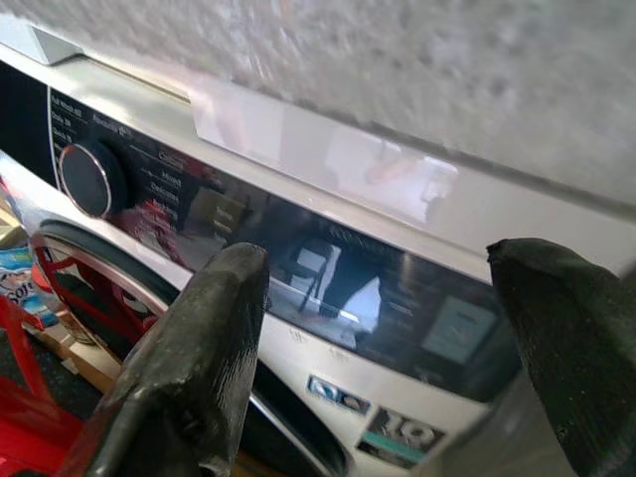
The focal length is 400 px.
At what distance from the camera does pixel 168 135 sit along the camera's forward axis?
228 millimetres

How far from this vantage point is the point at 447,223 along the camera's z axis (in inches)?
6.51

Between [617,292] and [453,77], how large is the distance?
6.1cm

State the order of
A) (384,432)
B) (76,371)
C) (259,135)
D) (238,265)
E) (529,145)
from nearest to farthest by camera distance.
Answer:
1. (238,265)
2. (529,145)
3. (259,135)
4. (384,432)
5. (76,371)

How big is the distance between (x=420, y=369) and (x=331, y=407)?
99 millimetres

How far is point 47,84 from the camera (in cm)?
26.0

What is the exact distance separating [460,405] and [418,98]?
184 millimetres

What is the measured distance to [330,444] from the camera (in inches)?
12.67

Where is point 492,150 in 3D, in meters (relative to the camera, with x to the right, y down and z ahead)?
(0.052, -0.025, 0.122)

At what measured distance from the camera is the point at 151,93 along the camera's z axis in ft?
0.810

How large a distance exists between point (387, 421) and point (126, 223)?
23.4 cm

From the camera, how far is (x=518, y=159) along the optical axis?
0.395 feet

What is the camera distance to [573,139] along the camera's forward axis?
104 mm

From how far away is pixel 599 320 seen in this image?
0.063 metres

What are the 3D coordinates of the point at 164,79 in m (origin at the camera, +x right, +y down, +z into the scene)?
(-0.082, -0.082, 0.213)

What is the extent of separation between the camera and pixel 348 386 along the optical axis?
0.865 feet

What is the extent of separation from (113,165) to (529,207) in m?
0.239

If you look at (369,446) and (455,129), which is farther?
(369,446)

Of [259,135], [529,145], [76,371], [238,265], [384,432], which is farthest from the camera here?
[76,371]

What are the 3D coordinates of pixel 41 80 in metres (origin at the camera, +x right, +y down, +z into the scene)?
(-0.181, -0.100, 0.261)

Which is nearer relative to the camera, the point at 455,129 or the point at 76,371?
the point at 455,129

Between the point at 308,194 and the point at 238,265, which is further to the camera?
the point at 308,194

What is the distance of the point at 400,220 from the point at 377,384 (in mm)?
121
